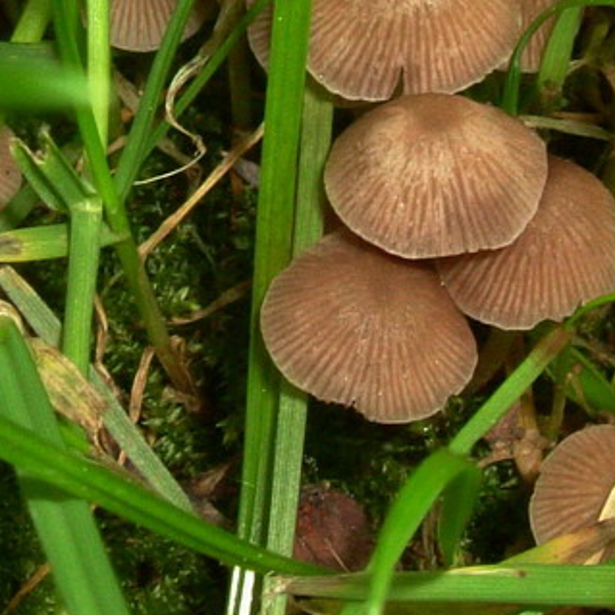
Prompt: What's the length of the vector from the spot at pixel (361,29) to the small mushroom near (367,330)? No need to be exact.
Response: 1 inch

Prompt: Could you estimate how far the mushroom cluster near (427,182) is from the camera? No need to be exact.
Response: 6 inches

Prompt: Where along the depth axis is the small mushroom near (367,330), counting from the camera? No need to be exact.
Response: 6 inches

